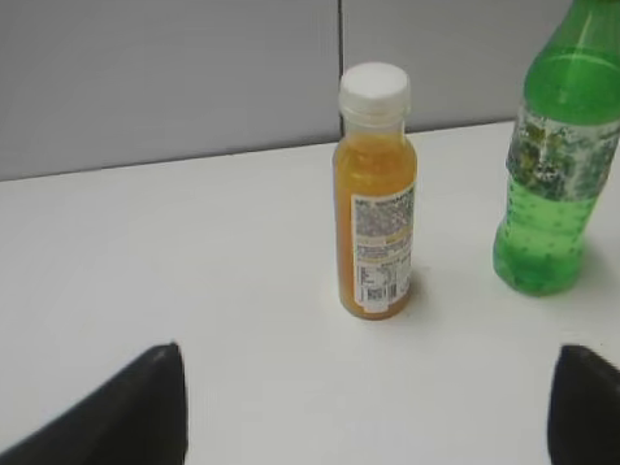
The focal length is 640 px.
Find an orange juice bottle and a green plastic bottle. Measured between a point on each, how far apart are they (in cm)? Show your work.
Orange juice bottle: pixel (374, 160), depth ≈ 35.2 cm
Green plastic bottle: pixel (580, 78), depth ≈ 34.1 cm
Offset across the image ≈ 11.7 cm
Depth offset = 35.2 − 34.1 = 1.1 cm
Distance = √(offset across the image² + depth offset²) = √(11.7² + 1.1²) = 11.8 cm
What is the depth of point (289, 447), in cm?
37.1
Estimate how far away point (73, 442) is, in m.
0.084
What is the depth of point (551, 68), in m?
0.350
